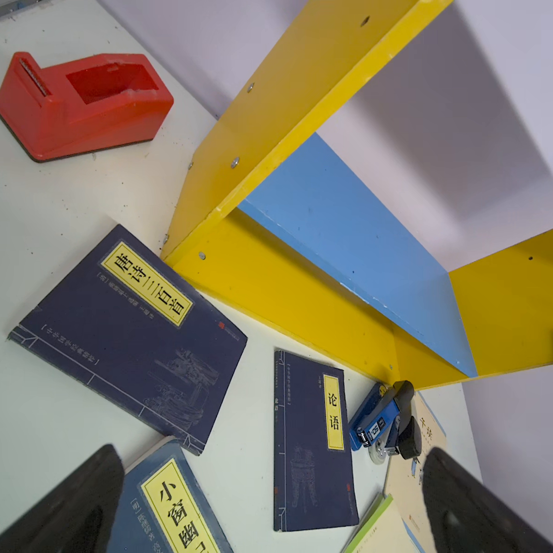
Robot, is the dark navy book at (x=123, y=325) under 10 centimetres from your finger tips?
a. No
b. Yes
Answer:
a
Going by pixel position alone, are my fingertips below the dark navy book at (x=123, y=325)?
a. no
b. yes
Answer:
b
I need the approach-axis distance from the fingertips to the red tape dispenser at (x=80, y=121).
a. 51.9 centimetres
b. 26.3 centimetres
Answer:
b
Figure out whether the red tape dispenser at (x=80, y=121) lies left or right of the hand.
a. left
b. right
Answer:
a
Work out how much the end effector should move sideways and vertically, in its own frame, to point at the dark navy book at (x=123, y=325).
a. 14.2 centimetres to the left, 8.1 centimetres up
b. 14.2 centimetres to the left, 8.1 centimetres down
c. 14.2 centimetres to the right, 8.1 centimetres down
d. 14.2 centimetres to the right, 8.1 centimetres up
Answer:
b
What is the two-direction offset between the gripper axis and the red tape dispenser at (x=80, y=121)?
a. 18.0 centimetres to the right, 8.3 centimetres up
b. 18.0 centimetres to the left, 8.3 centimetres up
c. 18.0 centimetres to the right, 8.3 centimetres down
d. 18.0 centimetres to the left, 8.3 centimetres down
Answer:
b
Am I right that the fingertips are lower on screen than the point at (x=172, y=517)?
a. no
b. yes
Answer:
a
